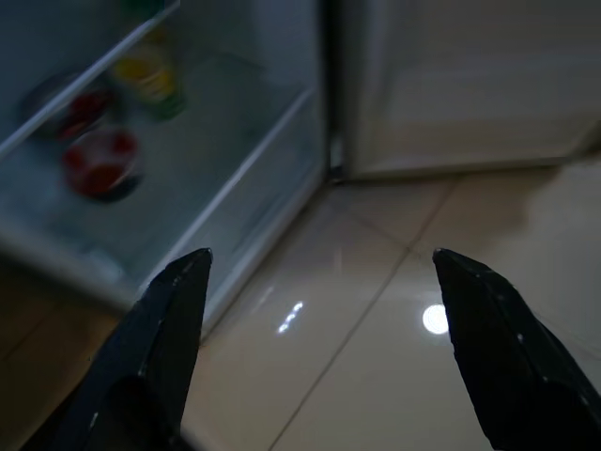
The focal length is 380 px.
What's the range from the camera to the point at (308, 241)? 91.2 centimeters
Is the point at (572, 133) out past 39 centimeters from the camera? yes
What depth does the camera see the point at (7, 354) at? 89.0 centimeters
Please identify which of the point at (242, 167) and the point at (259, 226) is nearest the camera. the point at (242, 167)
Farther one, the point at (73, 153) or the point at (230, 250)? the point at (230, 250)
